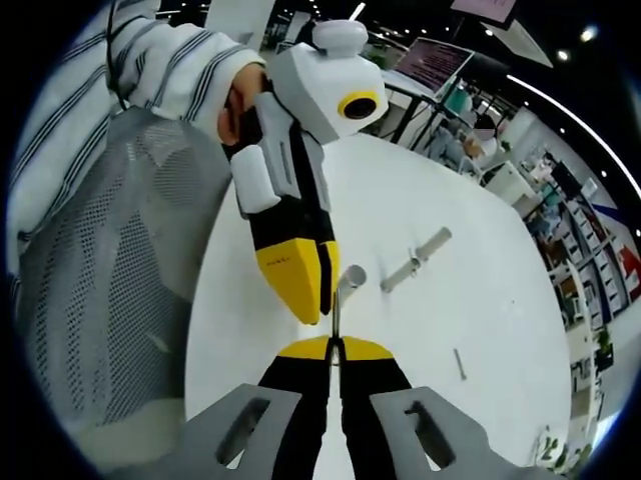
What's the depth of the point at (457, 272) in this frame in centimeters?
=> ~32.3cm
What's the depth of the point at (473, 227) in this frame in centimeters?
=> ~44.0cm
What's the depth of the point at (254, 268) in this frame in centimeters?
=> ~21.9cm
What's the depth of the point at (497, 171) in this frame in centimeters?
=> ~244.8cm
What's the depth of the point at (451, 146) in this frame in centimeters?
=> ~163.0cm
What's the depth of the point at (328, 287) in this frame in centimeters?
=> ~13.1cm
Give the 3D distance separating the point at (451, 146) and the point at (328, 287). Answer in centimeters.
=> ~212.0cm
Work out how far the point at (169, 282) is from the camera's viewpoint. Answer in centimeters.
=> ~16.9cm
